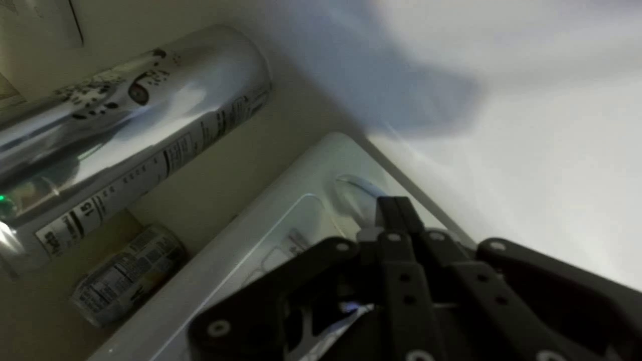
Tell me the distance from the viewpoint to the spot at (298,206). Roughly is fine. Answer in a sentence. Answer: It's 17 cm away.
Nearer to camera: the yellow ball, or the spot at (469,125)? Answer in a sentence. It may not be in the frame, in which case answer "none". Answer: none
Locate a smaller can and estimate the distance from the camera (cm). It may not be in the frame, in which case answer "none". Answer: (130,276), 41 cm
